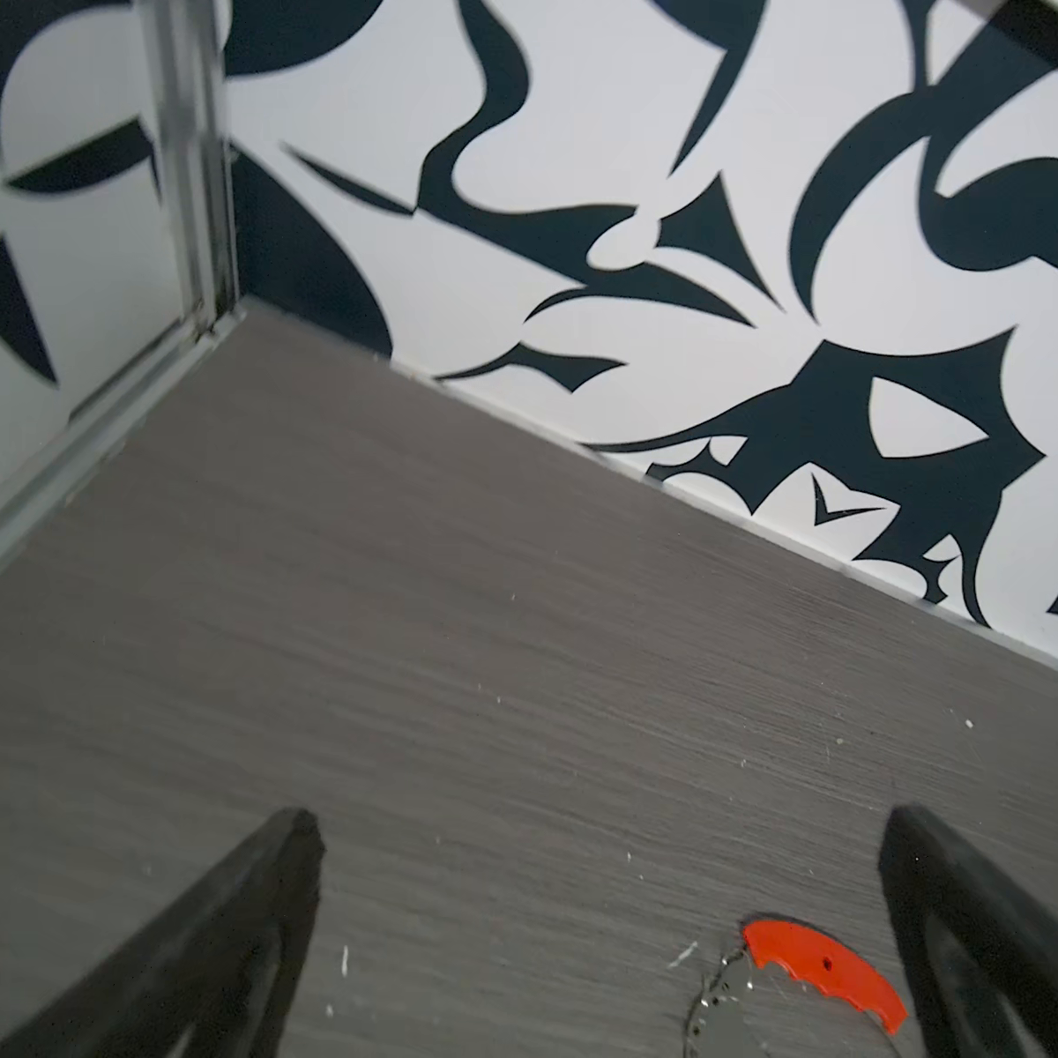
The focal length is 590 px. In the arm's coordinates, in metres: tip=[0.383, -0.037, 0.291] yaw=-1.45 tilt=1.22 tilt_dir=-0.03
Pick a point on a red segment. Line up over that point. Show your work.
Red segment: pixel (822, 971)
Going straight down, the gripper lands at: (372, 992)
Error right in the picture ~ 0.268 m
Error up in the picture ~ 0.017 m
Picture right, in the arm's axes = (cos(yaw), sin(yaw)) = (cos(-1.45), sin(-1.45)) = (0.121, -0.993)
Picture up, in the arm's axes = (-sin(yaw), cos(yaw)) = (0.993, 0.121)
Move = error right * picture right + error up * picture up = 0.268 * (0.121, -0.993) + 0.017 * (0.993, 0.121) = (0.049, -0.264) m
Goal = tip + move = (0.383, -0.037) + (0.049, -0.264) = (0.432, -0.301) m
Length of the move = sqrt(0.049**2 + (-0.264)**2) = 0.269 m
Lined up before moving (within 0.02 m)? 0.269 >= 0.02, so no
